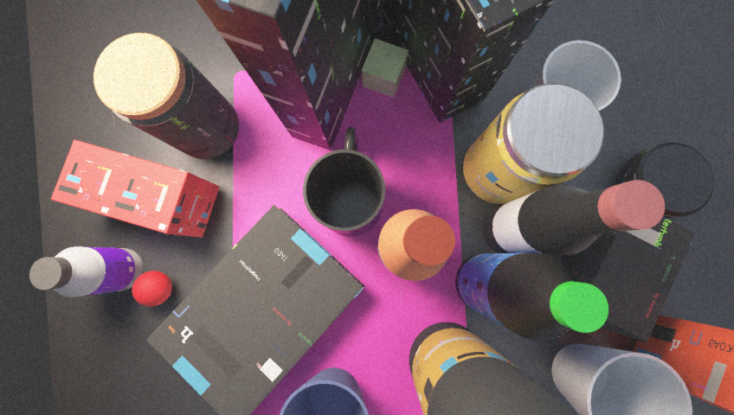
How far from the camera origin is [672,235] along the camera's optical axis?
38.3cm

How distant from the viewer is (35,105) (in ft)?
1.614

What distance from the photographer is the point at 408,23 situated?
0.411 metres

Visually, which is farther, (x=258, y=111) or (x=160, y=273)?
(x=258, y=111)

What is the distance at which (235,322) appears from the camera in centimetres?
42.0

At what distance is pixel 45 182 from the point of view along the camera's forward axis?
0.479 meters

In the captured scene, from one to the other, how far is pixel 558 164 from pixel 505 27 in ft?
0.381

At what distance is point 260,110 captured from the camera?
19.08 inches

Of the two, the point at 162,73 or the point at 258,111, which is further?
the point at 258,111

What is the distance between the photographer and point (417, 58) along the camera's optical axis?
43.7 cm

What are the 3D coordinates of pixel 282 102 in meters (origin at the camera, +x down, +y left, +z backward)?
(-0.097, 0.078, -0.353)

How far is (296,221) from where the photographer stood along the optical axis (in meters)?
0.466

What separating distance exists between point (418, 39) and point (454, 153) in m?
0.140

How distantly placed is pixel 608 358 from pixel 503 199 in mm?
178

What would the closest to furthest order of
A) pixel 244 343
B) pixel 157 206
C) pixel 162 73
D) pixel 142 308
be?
1. pixel 162 73
2. pixel 157 206
3. pixel 244 343
4. pixel 142 308

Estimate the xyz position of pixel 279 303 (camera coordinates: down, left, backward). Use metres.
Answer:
(0.106, 0.096, -0.421)

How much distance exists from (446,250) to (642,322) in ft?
0.908

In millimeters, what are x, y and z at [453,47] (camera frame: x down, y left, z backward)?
(-142, -77, -342)

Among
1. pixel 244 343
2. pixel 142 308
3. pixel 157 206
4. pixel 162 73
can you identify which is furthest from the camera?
pixel 142 308

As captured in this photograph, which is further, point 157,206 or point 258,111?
point 258,111

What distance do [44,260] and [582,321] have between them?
449mm

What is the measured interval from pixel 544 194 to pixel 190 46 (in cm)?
46.1

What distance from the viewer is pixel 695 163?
43.0cm
